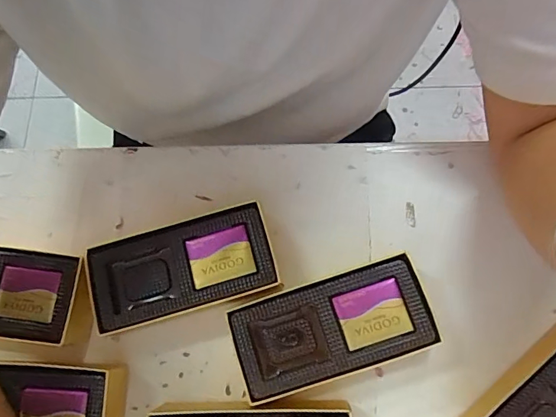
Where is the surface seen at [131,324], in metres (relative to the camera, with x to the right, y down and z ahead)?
(-0.088, 0.070, 0.256)

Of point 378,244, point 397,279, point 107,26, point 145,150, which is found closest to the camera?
point 107,26

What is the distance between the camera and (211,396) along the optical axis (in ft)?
0.89

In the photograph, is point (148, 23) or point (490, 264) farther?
point (490, 264)

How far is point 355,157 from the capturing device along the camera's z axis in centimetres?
30.5

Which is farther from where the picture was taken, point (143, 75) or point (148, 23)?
point (143, 75)

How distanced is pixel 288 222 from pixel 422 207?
0.09 metres

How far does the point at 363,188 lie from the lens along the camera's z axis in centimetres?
29.9

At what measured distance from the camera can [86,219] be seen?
30.9 centimetres

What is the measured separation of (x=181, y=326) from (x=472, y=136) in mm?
1014

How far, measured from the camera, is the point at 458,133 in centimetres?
108.8

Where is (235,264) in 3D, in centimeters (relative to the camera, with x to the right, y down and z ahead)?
(-2.6, 3.4, 26.2)

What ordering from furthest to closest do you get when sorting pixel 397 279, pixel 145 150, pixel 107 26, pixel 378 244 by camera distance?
pixel 145 150 > pixel 378 244 > pixel 397 279 > pixel 107 26

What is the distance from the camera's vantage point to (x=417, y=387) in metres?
0.26

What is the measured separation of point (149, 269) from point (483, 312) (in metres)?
0.21

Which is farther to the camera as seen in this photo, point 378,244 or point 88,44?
point 378,244

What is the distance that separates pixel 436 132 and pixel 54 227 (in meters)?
0.99

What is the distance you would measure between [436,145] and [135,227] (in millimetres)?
221

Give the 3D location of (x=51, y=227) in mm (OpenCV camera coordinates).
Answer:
(-164, 14, 309)

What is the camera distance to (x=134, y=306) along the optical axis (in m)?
0.26

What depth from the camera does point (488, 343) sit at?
10.25 inches

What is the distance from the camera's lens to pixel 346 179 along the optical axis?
0.30 m

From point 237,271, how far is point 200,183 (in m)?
0.08
